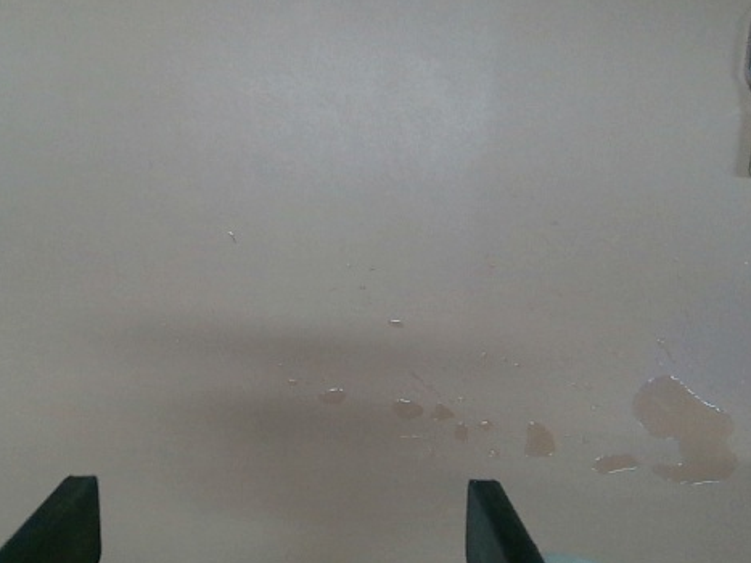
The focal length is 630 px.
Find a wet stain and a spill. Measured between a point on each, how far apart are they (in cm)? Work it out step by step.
Wet stain: at (611, 464), depth: about 61.2 cm
Spill: at (671, 412), depth: about 60.4 cm
Difference in the image plane: about 7.6 cm
Depth difference = 61.2 - 60.4 = 0.8 cm
Straight-line distance = sqrt(difference in the image plane^2 + depth difference^2) = sqrt(7.6^2 + 0.8^2) = 7.6 cm
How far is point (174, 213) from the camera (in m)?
0.60
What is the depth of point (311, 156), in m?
0.59
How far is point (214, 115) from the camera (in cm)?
59.4
